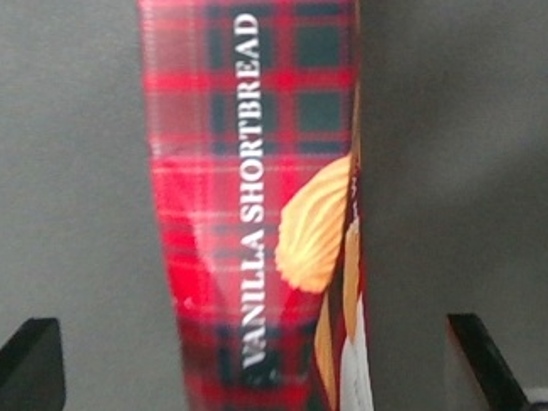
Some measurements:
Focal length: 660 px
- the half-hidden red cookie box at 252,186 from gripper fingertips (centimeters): 6.3
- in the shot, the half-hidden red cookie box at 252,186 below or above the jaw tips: above
